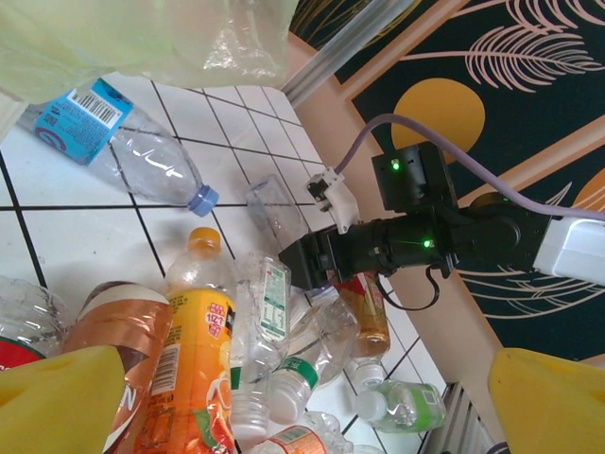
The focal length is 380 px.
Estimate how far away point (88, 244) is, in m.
0.30
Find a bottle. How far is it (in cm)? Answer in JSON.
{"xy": [95, 127], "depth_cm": 30.2}
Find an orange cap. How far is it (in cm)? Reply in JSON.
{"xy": [204, 236], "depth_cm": 35.1}
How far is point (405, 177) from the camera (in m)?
0.36
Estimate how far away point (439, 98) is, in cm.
73.7
